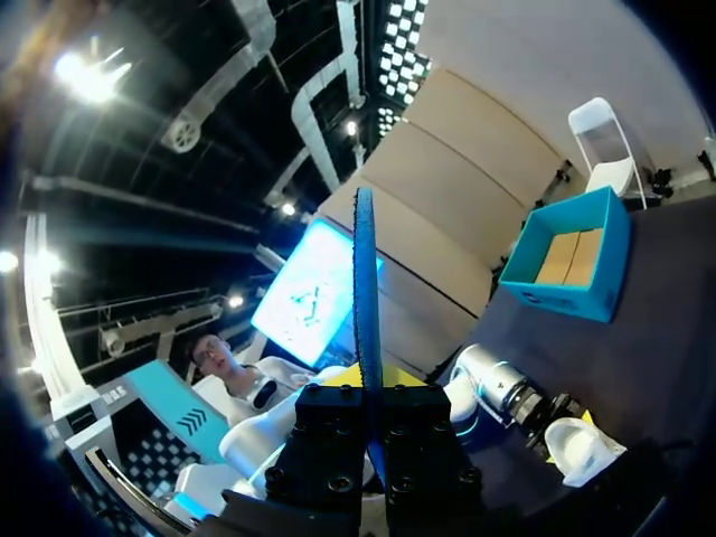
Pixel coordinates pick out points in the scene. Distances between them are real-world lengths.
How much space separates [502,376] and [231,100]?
16.106 feet

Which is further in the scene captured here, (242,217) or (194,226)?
(242,217)

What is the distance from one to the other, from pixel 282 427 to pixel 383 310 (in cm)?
166.4

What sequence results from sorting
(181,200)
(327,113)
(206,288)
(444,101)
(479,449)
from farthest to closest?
(206,288), (327,113), (181,200), (444,101), (479,449)

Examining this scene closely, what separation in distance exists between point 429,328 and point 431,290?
0.353 metres

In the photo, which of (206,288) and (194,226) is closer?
(194,226)

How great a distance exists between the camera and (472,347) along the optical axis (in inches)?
21.37

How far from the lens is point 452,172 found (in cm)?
216.5

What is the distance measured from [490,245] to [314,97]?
4664 millimetres

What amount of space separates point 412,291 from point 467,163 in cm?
146.4

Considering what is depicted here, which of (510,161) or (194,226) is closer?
(510,161)

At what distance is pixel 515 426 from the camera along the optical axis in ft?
1.345

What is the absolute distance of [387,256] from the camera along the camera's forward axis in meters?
1.938

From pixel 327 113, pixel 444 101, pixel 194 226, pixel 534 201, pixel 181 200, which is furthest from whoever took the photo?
pixel 327 113

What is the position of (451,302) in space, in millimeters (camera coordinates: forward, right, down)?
(1971, 672, 239)

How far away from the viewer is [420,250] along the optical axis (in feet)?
6.763

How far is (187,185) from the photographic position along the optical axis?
3190 millimetres

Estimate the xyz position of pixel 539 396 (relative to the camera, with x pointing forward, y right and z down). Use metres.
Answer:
(0.309, 0.302, 0.222)

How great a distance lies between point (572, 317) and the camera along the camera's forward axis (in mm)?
446

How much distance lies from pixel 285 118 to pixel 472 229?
461.9 centimetres

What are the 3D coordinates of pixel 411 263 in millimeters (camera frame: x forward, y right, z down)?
(1971, 311, -99)

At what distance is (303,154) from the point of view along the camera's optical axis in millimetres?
5236

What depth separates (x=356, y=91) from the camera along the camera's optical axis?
4.564 m
